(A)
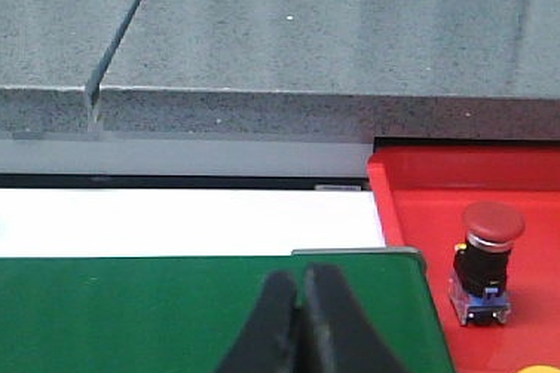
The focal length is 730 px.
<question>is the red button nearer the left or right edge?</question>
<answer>right</answer>
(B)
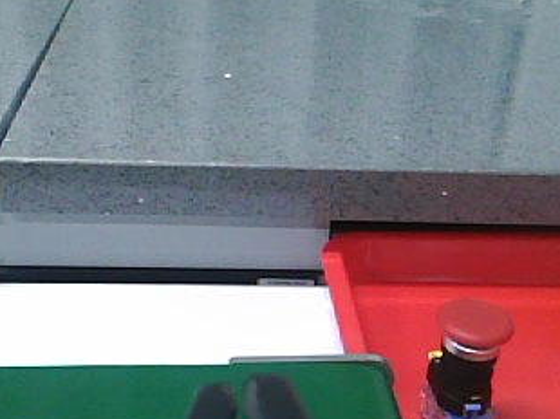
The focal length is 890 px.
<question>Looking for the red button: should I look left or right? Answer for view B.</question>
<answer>right</answer>
